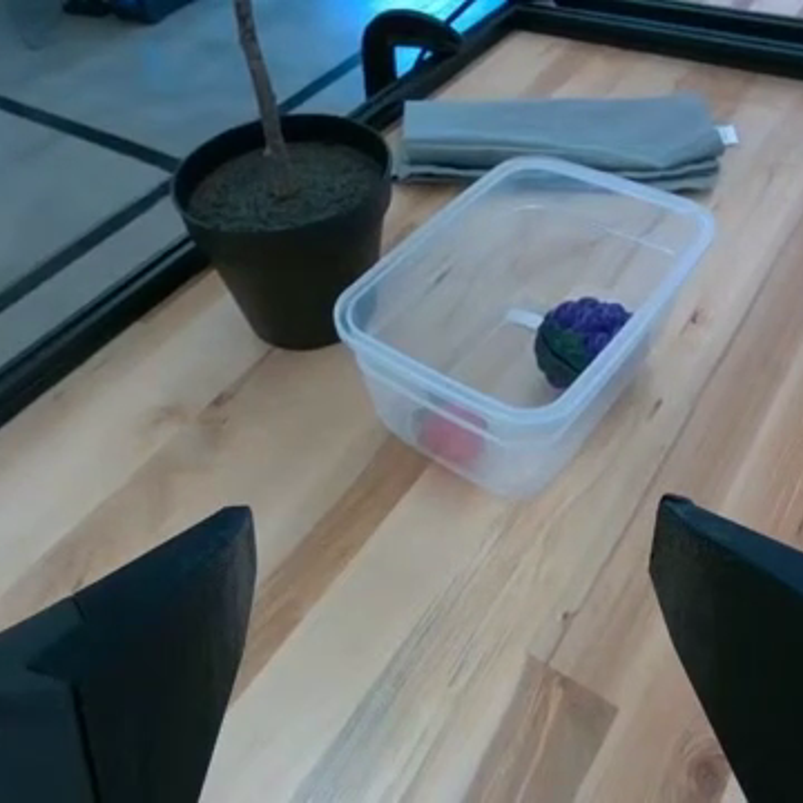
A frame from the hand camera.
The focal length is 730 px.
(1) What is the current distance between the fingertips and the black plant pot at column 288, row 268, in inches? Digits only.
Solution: 11.3
